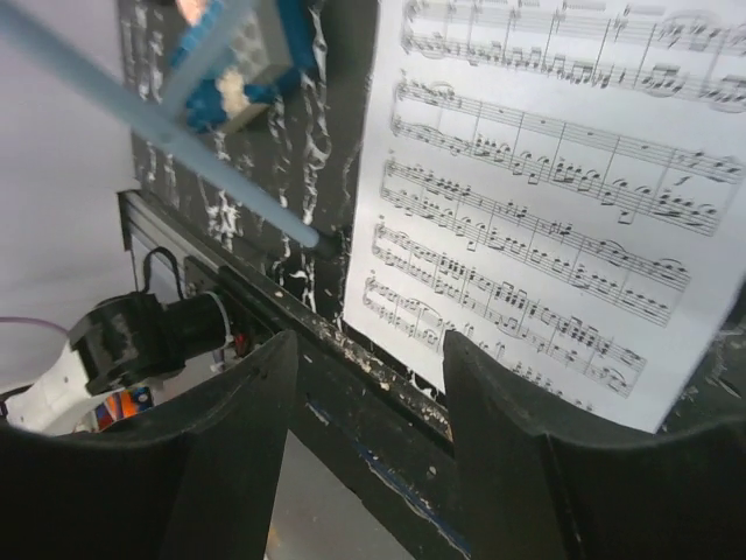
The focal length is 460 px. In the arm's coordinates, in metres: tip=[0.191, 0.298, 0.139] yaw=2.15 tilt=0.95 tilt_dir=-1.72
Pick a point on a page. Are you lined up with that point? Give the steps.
Page: pixel (550, 212)
Where the gripper would land if lowered straight down: (542, 276)
Offset right in the image ≈ 0.001 m
Offset up in the image ≈ 0.033 m
Image right, in the arm's axes = (cos(yaw), sin(yaw)) = (cos(2.15), sin(2.15)) = (-0.547, 0.837)
Image up, in the arm's axes = (-sin(yaw), cos(yaw)) = (-0.837, -0.547)
Move = offset right * image right + offset up * image up = 0.001 * (-0.547, 0.837) + 0.033 * (-0.837, -0.547) = (-0.028, -0.017) m
Target = tip + move = (0.191, 0.298) + (-0.028, -0.017) = (0.163, 0.281) m
Length of the move = sqrt((-0.028)^2 + (-0.017)^2) = 0.033 m
Lined up (within 0.02 m)? 0.033 >= 0.02, so no
